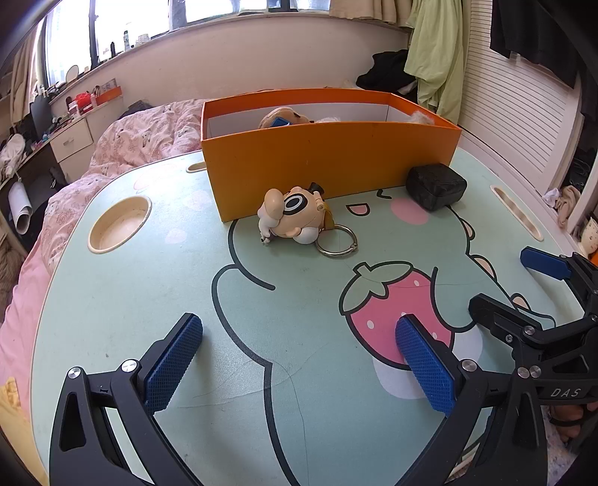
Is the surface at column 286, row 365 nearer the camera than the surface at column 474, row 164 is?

yep

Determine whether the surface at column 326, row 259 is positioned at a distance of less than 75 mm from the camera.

nope

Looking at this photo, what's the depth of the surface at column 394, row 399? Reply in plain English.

About 86 mm from the camera.

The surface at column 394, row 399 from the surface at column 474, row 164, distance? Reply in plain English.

Close to 356 mm.

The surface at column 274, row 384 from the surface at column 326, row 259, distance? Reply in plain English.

My estimate is 80 mm.

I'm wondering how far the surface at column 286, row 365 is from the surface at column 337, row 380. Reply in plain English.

25 mm

